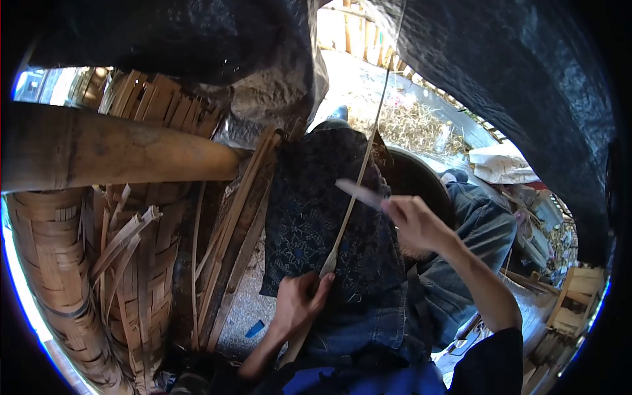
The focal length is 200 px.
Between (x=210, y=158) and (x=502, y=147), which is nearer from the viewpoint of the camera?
(x=210, y=158)

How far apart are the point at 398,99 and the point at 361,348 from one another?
3.474 feet

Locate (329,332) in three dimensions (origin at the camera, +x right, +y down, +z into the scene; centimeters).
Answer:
(2.9, 23.9, 27.5)

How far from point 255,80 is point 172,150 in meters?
0.42

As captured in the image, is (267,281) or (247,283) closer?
(267,281)

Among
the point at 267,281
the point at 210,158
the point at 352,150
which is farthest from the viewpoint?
the point at 352,150

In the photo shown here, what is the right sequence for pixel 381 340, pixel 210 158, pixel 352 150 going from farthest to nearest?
1. pixel 352 150
2. pixel 210 158
3. pixel 381 340

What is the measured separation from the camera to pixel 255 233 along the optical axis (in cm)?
47.0

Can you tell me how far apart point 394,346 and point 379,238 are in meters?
0.20

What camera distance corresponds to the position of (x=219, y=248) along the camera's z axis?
47.9 cm

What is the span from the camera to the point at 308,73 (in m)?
0.41

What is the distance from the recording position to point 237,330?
1.607 feet

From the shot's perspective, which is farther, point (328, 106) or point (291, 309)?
point (328, 106)

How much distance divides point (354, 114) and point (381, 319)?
91.4 centimetres

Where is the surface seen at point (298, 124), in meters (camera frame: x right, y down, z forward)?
(-0.030, -0.144, 0.431)

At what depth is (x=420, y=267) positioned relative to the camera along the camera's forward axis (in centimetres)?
39.0

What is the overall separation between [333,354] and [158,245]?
0.41m

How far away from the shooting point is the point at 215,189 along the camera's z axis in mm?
520

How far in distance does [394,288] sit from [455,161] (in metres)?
0.93

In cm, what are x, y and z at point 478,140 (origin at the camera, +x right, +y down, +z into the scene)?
(96.2, -28.2, 84.9)

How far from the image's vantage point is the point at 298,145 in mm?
387

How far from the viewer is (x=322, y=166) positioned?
0.35m

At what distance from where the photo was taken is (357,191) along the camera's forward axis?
0.35 m
